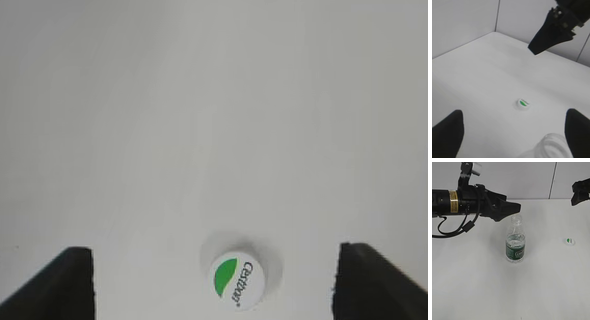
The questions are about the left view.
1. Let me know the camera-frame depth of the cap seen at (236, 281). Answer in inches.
approx. 10.0 inches
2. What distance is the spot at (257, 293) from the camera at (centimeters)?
approx. 25.4 centimeters
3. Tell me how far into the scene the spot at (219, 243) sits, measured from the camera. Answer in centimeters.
approx. 27.2 centimeters
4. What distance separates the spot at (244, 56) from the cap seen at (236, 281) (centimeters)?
approx. 12.2 centimeters
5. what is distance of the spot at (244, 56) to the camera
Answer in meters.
approx. 0.282 meters
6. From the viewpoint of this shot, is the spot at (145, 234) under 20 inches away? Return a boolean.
true
